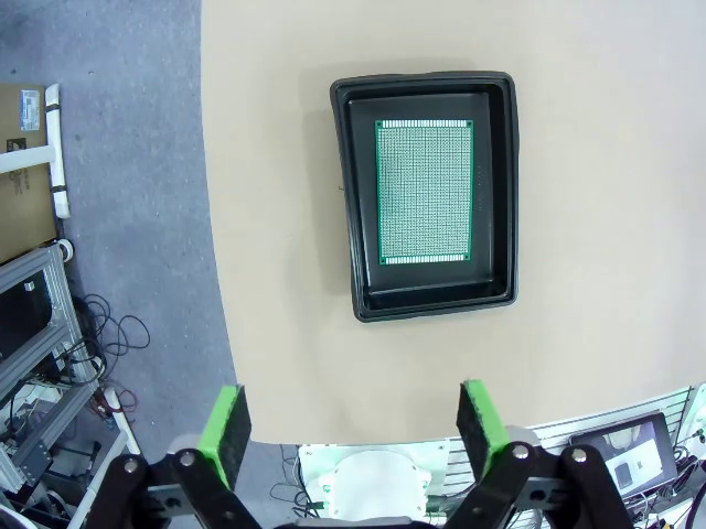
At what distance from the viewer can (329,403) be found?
0.39 m

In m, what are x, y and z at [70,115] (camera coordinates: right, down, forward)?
(-0.967, -0.526, 1.038)

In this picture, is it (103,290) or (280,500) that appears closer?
(103,290)

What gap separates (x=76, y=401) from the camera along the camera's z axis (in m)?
1.15

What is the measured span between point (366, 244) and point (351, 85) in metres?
0.13

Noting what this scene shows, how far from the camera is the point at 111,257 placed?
122.8 centimetres

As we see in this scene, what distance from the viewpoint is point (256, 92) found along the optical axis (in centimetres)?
28.8

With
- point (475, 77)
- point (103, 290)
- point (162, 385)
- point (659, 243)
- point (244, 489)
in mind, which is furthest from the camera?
point (244, 489)

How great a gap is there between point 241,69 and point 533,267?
306 millimetres

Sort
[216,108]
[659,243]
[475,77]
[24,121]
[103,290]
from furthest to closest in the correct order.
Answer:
[103,290] → [24,121] → [659,243] → [216,108] → [475,77]

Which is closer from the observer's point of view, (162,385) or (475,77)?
(475,77)

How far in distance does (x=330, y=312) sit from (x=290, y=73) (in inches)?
8.15

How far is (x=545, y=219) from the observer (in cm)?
32.7

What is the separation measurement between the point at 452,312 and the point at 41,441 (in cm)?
130.7

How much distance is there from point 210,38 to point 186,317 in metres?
1.19

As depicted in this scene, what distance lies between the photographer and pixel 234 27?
10.56 inches

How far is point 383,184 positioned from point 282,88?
0.11 metres

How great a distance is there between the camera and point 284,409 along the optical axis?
1.287 feet

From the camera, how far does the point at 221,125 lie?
297 millimetres

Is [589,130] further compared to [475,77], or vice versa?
[589,130]

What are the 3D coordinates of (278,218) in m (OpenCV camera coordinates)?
(-0.062, -0.042, 0.324)

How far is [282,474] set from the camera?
1598 mm

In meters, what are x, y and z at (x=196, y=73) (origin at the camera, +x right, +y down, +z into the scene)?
(-0.466, -0.583, 1.021)
